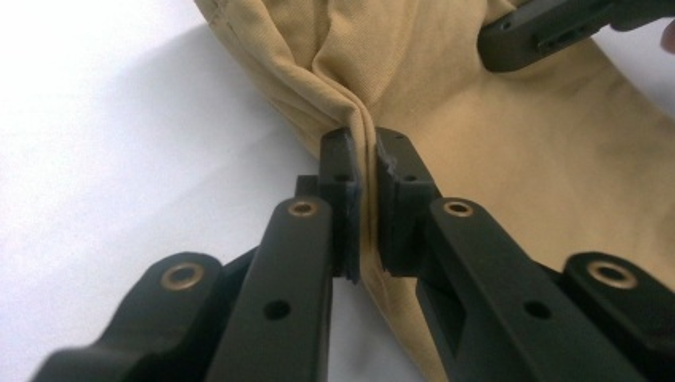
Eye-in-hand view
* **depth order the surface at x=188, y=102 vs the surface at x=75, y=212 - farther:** the surface at x=188, y=102
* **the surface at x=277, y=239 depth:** 6.6 cm
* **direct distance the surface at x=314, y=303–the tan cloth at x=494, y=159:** 11.1 cm
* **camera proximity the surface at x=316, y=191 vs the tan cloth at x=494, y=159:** the surface at x=316, y=191
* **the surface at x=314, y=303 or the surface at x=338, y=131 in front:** the surface at x=314, y=303
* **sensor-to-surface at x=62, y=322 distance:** 9.4 cm
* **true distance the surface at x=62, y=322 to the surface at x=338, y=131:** 9.3 cm
